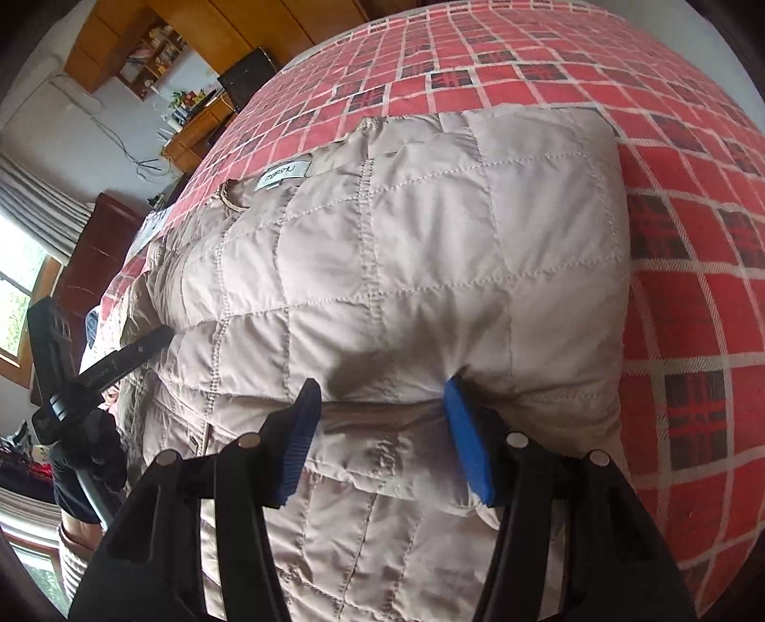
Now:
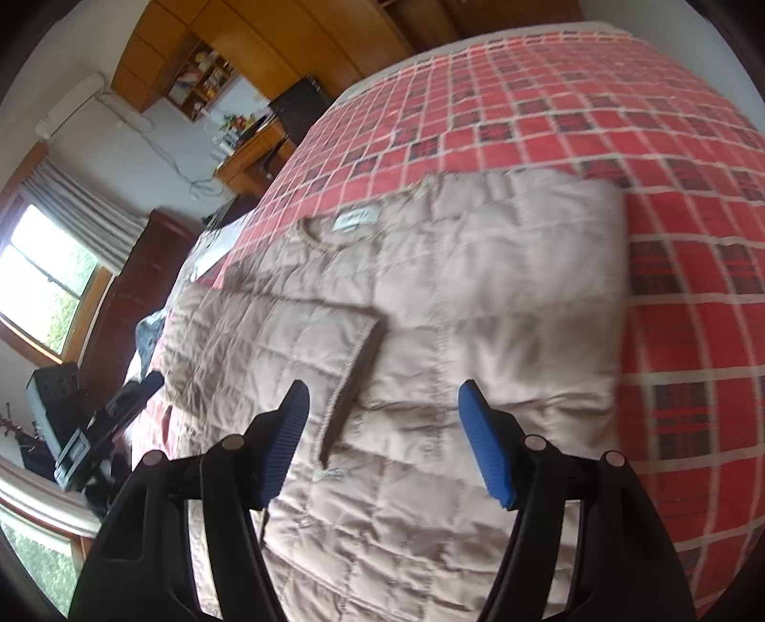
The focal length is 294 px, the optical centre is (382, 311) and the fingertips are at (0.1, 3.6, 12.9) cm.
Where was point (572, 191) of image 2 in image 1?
[551, 118]
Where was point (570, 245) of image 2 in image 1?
[554, 188]
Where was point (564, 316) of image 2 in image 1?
[547, 288]
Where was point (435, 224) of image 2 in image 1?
[363, 163]
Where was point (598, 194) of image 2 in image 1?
[588, 125]
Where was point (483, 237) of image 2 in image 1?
[428, 174]
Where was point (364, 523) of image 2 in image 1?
[293, 556]
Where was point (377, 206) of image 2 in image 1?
[306, 159]
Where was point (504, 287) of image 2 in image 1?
[463, 247]
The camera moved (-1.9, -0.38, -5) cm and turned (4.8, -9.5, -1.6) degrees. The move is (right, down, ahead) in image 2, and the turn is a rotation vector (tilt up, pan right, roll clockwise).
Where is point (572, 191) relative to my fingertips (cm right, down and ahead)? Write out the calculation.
Same point in image 1: (551, 118)
Lens distortion: too large to triangulate
Depth by eye ~ 16.5 cm
Right of the camera ~ 13.6 cm
Down from the camera ~ -8.6 cm
Offset = (right, down, depth) - fingertips = (13.6, -8.6, 16.5) - (0.1, 3.6, 12.9) = (13.5, -12.2, 3.6) cm
Would closing now pinch that exact spot? no
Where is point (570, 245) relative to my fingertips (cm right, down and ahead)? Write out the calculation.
Same point in image 1: (554, 188)
Lens distortion: too large to triangulate
Depth by eye ~ 14.9 cm
Right of the camera ~ 11.4 cm
Down from the camera ~ -4.0 cm
Offset = (right, down, depth) - fingertips = (11.4, -4.0, 14.9) - (0.1, 3.6, 12.9) = (11.3, -7.6, 2.0) cm
Would closing now pinch that exact spot? no
